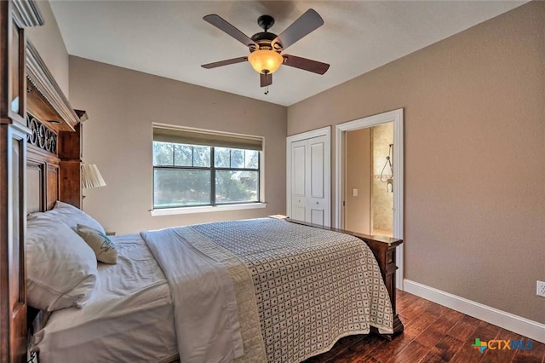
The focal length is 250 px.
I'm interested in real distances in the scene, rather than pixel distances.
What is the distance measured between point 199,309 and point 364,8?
249 cm

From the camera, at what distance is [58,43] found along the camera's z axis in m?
2.38

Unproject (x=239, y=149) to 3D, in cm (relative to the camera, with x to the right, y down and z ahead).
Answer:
(-57, -56, 432)

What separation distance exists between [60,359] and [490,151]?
3164 mm

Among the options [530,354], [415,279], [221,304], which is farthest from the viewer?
[415,279]

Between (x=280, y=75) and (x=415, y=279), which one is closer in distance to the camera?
(x=415, y=279)

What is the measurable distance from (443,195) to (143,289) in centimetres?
275

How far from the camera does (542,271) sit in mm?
1947

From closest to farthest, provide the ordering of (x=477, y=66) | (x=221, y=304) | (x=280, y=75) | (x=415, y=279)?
1. (x=221, y=304)
2. (x=477, y=66)
3. (x=415, y=279)
4. (x=280, y=75)

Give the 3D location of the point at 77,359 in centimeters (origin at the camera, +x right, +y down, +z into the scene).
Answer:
(-76, 69, 97)

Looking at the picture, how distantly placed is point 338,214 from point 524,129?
89.1 inches

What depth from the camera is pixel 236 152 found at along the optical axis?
14.3ft

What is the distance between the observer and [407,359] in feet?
5.65

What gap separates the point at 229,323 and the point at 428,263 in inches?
92.7

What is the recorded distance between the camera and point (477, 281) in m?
2.29

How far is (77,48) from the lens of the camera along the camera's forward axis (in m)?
2.72

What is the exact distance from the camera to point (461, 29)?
2.35 meters

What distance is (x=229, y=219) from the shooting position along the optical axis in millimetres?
4129

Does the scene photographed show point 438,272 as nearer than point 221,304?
No

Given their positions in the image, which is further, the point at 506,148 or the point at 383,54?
the point at 383,54

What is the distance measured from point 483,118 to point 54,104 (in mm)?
3345

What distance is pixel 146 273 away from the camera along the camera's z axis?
136 centimetres

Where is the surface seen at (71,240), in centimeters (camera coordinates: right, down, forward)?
(-102, 30, 127)
